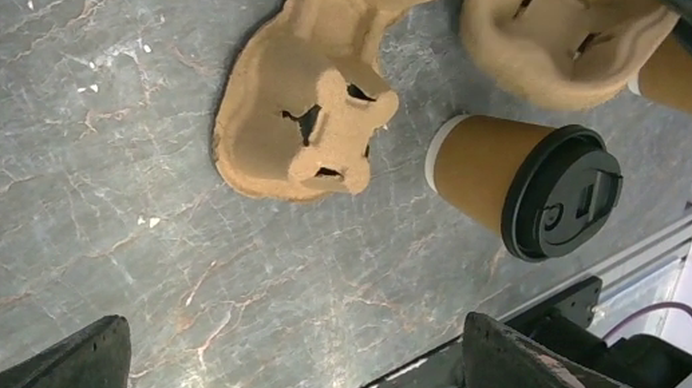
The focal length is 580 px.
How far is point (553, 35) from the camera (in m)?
0.350
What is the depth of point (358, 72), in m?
0.315
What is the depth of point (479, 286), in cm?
52.2
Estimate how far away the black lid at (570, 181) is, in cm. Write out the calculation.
True size ≈ 8.7 cm
Edge pixels: (520, 258), (600, 137)
Apparent size = √((600 - 520)² + (258 - 137)²) = 145 px
Depth = focal length · true size / apparent size = 580 · 8.7 / 145 = 34.8 cm
